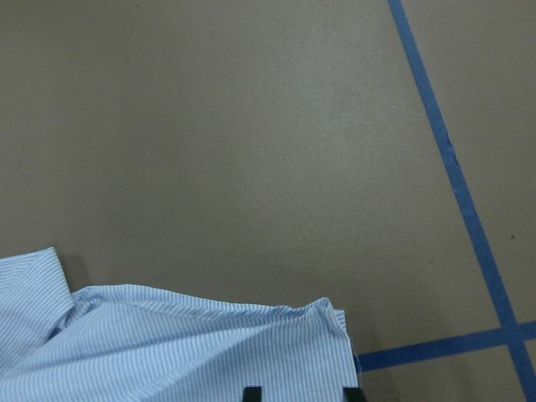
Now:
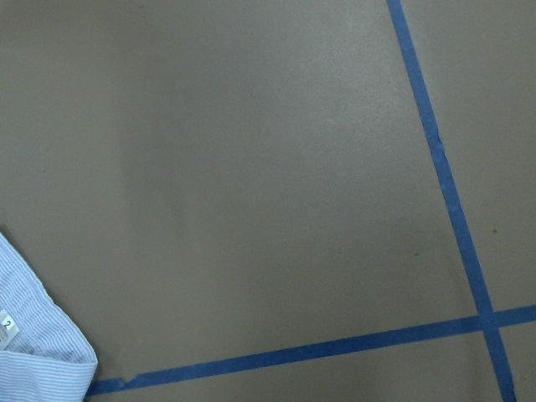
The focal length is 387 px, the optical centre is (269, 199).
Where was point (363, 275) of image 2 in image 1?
[374, 285]
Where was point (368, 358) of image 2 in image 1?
[383, 379]
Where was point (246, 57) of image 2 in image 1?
[246, 58]
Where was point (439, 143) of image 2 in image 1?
[449, 146]
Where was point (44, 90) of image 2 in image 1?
[24, 87]
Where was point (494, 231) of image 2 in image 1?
[512, 237]
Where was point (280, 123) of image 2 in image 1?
[282, 124]
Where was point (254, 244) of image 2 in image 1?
[253, 251]
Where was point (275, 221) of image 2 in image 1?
[276, 227]
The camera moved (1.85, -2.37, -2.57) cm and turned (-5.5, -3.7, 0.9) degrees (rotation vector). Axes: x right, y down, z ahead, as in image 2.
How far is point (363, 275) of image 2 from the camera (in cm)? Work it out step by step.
Same point in image 1: (374, 285)
Lens distortion: small
Without the rotation = (374, 285) rotated by (5.5, 3.7, -0.9) degrees = (400, 246)
Shift in x = 400 − 363 = 37 px
Pixels from centre = 400 − 269 = 131 px
Depth = (focal length × move right − pixels from centre × move ahead) ÷ shift = (387 × 1.85 − 131 × (-2.57)) ÷ 37 = (715.95 − (-336.67)) ÷ 37 = 1052.62 ÷ 37 = 28.4 cm
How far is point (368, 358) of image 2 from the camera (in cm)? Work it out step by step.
Same point in image 1: (383, 379)
Lens distortion: small
Without the rotation = (383, 379) rotated by (5.5, 3.7, -0.9) degrees = (408, 337)
Shift in x = 408 − 368 = 40 px
Pixels from centre = 408 − 269 = 139 px
Depth = (focal length × move right − pixels from centre × move ahead) ÷ shift = (387 × 1.85 − 139 × (-2.57)) ÷ 40 = (715.95 − (-357.23)) ÷ 40 = 1073.18 ÷ 40 = 26.8 cm
